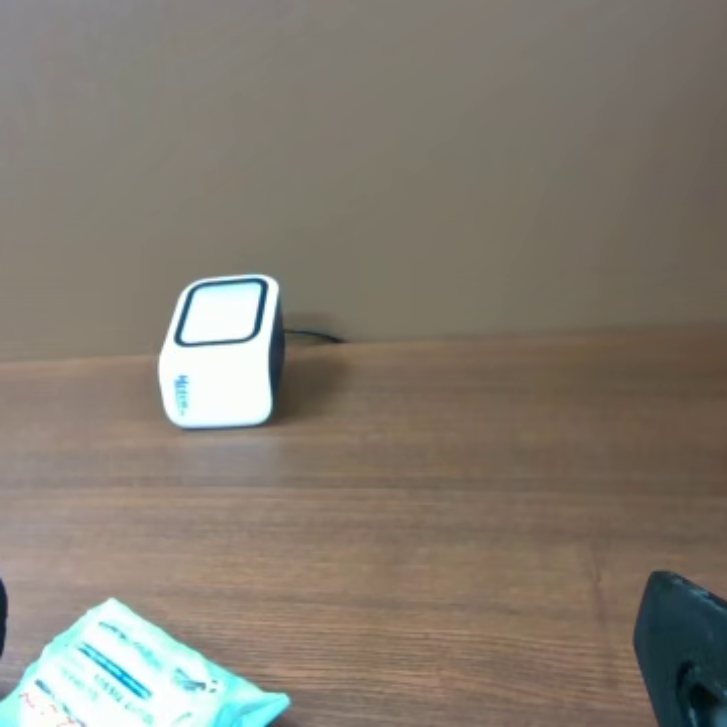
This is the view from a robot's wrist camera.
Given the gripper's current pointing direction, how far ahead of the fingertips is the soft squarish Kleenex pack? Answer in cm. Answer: 12.4 centimeters
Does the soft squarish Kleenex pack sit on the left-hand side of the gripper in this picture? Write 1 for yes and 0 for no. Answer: 1
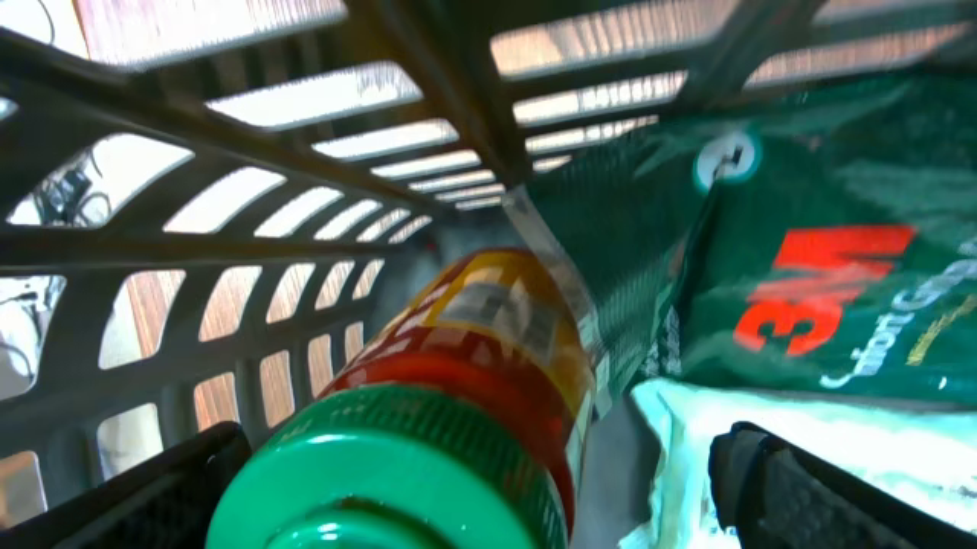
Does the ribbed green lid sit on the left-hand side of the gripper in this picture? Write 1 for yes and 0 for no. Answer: 1
